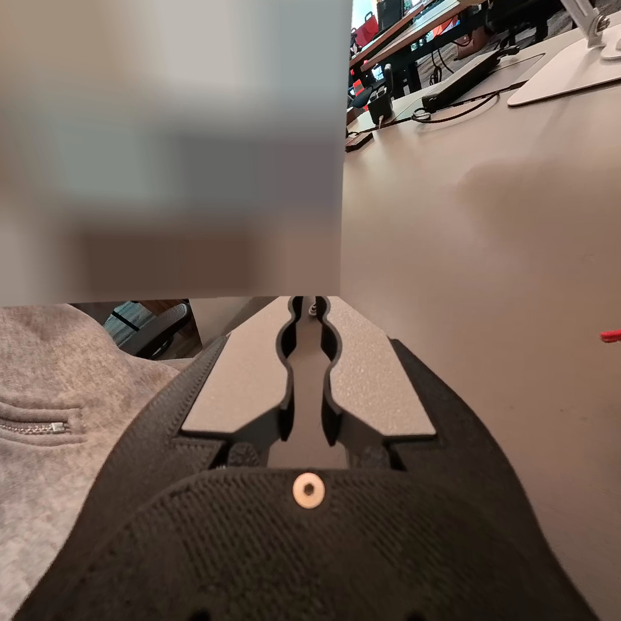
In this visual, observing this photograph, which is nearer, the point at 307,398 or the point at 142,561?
the point at 142,561

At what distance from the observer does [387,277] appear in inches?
9.91

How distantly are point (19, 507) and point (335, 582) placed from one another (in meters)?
0.197

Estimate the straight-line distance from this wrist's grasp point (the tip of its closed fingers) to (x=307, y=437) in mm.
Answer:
108

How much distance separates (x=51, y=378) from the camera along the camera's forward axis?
0.205 metres

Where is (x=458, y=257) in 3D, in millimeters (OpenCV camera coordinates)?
(126, -45, 222)

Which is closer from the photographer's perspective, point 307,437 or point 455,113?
point 307,437

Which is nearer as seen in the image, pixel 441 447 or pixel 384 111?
pixel 441 447

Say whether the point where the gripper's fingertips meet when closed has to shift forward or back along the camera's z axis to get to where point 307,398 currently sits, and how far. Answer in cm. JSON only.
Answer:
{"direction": "forward", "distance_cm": 5.3}

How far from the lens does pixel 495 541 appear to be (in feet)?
0.143

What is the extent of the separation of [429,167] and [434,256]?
19.5 cm

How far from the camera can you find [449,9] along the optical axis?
1.379 m

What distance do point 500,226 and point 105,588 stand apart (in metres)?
0.287

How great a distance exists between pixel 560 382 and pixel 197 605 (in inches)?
6.70

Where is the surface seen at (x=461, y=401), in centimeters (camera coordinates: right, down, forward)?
(4.2, 2.5, 7.2)

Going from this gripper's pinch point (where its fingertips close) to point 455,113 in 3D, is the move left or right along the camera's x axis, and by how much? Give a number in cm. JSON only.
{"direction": "right", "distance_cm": 24.6}

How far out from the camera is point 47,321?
0.785 feet

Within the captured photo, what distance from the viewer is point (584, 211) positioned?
18.9 centimetres

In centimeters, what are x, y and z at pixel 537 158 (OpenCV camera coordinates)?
(22.1, -14.8, 25.4)

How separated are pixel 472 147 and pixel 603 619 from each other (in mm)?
414

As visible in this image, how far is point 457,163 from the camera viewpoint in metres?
0.327

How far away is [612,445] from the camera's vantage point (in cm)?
10.9

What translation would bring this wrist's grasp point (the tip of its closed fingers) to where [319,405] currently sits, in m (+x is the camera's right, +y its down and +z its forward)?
(0.007, 0.086, 0.043)

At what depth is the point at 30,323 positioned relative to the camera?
228 millimetres

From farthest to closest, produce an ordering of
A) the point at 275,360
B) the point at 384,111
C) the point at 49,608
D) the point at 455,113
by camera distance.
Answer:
the point at 384,111 > the point at 455,113 > the point at 275,360 > the point at 49,608

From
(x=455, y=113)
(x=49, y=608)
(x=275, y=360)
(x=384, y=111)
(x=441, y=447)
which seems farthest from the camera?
(x=384, y=111)

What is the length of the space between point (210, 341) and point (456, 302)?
292mm
